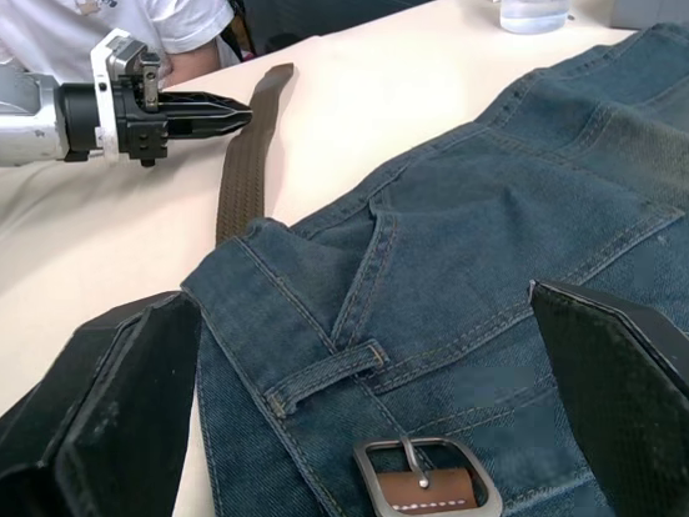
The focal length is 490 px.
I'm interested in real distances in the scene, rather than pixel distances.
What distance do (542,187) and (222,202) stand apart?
211mm

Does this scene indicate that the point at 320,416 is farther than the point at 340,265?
No

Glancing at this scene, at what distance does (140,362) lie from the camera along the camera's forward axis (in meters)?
0.07

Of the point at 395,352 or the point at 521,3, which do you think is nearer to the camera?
the point at 395,352

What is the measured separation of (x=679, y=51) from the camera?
0.39m

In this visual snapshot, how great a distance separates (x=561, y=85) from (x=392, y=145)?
0.14 metres

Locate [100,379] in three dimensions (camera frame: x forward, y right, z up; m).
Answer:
(0.062, -0.032, -0.016)

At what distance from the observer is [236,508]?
0.18 meters

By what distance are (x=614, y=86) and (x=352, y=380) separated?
309 mm

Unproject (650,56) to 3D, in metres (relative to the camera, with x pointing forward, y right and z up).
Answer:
(0.389, 0.241, 0.159)

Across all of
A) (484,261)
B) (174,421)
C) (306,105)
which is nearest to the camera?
(174,421)

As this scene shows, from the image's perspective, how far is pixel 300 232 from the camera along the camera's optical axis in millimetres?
303

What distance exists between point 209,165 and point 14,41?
22.70 inches

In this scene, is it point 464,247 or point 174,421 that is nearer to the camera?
point 174,421

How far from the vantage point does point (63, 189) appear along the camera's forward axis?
16.37 inches

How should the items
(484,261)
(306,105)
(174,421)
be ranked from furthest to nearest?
(306,105) > (484,261) > (174,421)

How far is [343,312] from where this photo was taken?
0.794 feet

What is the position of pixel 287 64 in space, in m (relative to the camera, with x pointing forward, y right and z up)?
(0.547, -0.064, 0.217)

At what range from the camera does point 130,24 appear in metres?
0.76

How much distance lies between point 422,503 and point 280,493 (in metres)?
0.06

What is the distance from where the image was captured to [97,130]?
0.34 metres

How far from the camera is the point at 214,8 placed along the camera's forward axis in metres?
0.79

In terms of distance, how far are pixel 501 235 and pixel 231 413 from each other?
6.49 inches
